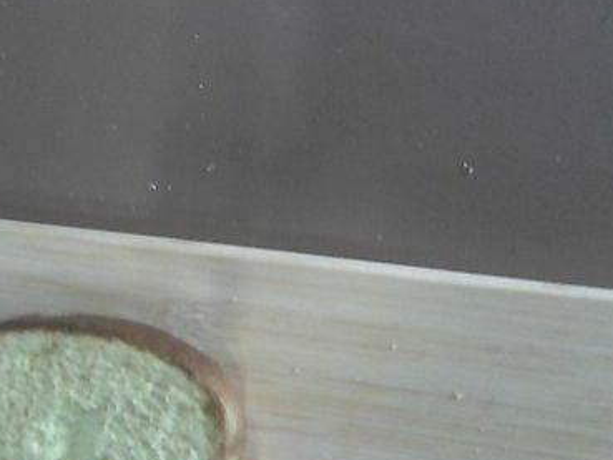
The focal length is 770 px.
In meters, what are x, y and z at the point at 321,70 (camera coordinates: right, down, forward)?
(0.005, -0.053, 0.253)

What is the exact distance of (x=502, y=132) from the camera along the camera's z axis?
0.25m

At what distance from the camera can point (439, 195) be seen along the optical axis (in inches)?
9.91

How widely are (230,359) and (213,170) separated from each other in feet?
0.21

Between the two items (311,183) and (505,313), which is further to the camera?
(311,183)

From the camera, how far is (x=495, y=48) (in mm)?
244

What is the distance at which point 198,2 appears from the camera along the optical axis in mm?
256

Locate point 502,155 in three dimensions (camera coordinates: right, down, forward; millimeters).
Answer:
(63, -24, 247)

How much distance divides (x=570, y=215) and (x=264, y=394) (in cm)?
11.3

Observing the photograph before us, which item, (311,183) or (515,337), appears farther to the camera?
(311,183)

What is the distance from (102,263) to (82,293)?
0.041 ft

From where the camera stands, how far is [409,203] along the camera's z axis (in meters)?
0.25

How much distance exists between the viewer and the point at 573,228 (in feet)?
0.81

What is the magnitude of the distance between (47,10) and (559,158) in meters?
0.18

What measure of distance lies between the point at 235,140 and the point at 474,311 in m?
0.10

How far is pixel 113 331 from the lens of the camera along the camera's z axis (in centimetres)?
24.0

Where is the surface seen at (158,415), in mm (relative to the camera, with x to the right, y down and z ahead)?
(-46, 57, 242)

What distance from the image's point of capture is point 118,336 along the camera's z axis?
9.40 inches

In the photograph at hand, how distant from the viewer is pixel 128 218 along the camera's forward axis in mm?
269

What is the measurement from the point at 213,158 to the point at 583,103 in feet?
0.40
